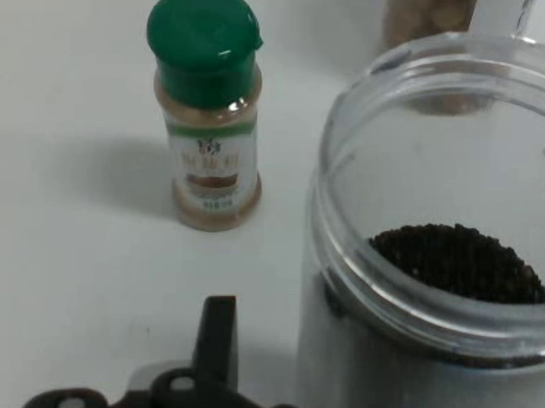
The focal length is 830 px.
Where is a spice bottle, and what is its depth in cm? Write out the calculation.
Position in the image: (205, 39)
Endpoints: (165, 114), (256, 101)
Apparent span = sqrt((256 - 165)^2 + (114 - 101)^2) = 92 px
Actual span: about 3.2 cm
Depth = focal length * actual span / apparent span = 830 * 3.2 / 92 = 28.9 cm
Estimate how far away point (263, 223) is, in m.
0.35
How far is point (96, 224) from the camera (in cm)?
34.7
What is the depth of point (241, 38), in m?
0.27
